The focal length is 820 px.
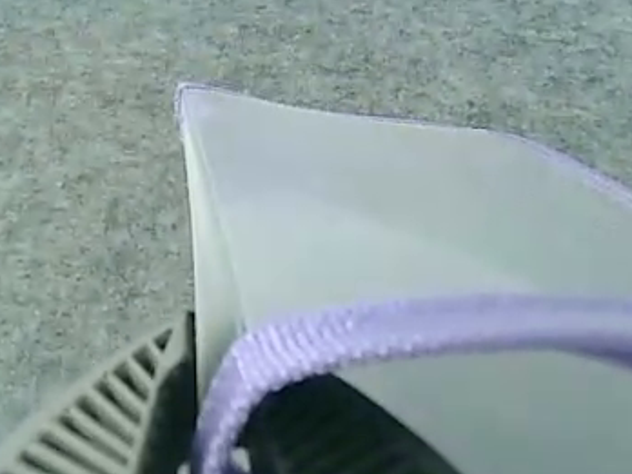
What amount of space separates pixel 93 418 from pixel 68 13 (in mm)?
296

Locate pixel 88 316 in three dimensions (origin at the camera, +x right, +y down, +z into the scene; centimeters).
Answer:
(-7.6, 2.7, 27.0)

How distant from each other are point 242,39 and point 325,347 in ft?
0.865

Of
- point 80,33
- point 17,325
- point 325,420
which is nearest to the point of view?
point 325,420

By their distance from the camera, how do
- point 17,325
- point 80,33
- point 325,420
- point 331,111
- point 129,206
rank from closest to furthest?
point 325,420 → point 17,325 → point 129,206 → point 331,111 → point 80,33

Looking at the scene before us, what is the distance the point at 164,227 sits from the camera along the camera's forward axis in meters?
0.291

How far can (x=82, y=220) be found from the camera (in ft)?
0.957

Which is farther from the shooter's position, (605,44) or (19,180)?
(605,44)

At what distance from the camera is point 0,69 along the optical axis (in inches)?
13.24

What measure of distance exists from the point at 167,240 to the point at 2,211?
0.063 metres

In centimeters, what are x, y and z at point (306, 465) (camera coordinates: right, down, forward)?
(-0.1, 2.7, 9.9)

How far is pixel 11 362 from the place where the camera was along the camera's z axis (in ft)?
0.855

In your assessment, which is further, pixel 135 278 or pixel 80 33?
pixel 80 33

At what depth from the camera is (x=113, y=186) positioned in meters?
0.301

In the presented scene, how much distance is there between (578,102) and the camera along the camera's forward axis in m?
0.328

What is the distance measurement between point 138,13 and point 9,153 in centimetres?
9.0

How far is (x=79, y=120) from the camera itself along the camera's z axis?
31.9 centimetres

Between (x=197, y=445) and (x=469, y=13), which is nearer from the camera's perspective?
(x=197, y=445)

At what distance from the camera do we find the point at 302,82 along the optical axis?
333 millimetres

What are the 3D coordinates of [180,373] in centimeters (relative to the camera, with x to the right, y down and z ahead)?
(-1.9, 1.9, 11.5)

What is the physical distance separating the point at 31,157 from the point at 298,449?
240 millimetres

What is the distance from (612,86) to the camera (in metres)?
0.333

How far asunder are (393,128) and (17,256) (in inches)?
5.45
